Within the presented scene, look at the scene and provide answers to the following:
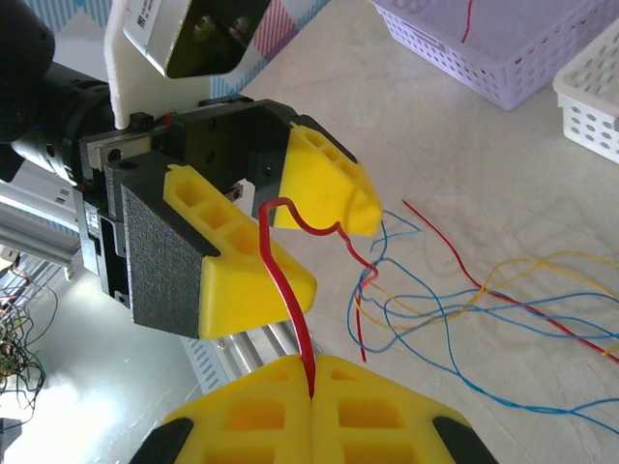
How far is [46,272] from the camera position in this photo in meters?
0.790

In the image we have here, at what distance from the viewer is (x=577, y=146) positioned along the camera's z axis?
1.217ft

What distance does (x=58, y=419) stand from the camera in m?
0.580

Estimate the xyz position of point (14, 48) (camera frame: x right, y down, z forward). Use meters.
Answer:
(-0.115, -0.073, 0.150)

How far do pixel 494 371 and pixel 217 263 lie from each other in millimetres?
311

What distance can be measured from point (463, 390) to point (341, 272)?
0.572ft

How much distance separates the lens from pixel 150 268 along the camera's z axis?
0.122 meters

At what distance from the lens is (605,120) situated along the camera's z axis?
0.310 meters

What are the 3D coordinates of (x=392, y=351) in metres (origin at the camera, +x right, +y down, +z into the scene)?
(0.087, 0.118, 0.378)

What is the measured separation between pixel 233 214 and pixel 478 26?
517 millimetres

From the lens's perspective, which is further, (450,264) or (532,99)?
(532,99)

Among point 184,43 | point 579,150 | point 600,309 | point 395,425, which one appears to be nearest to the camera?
point 395,425

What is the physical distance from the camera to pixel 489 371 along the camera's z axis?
1.082ft

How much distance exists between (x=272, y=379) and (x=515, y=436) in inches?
12.40

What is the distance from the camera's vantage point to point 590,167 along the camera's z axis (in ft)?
1.173

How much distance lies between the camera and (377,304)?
1.332ft

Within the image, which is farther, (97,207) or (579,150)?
(579,150)
